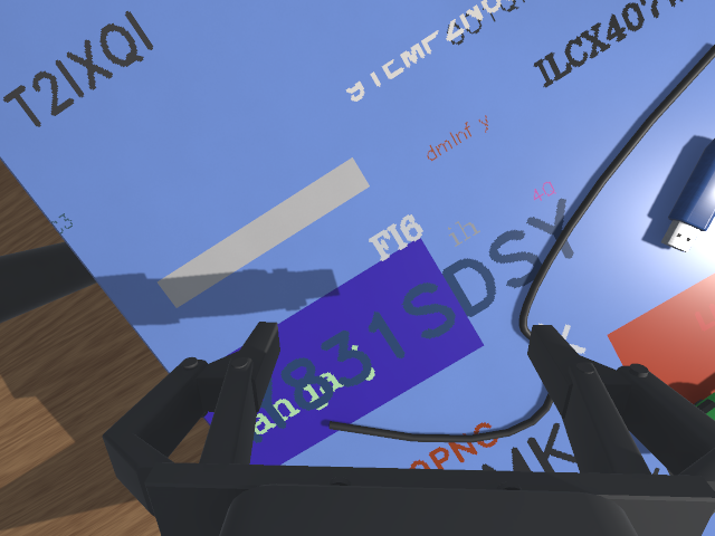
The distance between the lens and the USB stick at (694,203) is 20 centimetres.
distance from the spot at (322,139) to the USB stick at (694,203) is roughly 18 centimetres
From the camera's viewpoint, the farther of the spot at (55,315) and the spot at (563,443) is the spot at (55,315).
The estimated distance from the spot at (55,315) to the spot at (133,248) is 90 centimetres.
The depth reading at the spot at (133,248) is 20 centimetres.
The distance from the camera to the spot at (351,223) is 20 centimetres.
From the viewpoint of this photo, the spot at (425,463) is 23 centimetres away.
